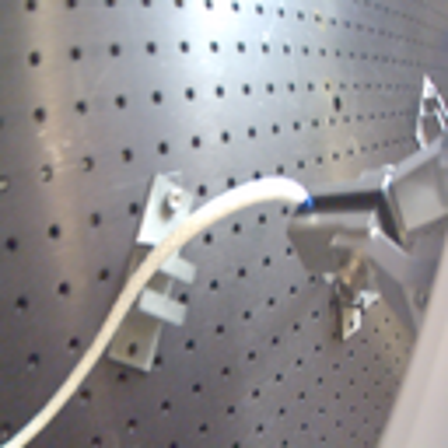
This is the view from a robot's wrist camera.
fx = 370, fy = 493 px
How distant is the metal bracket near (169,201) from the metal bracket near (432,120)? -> Around 41.2 cm
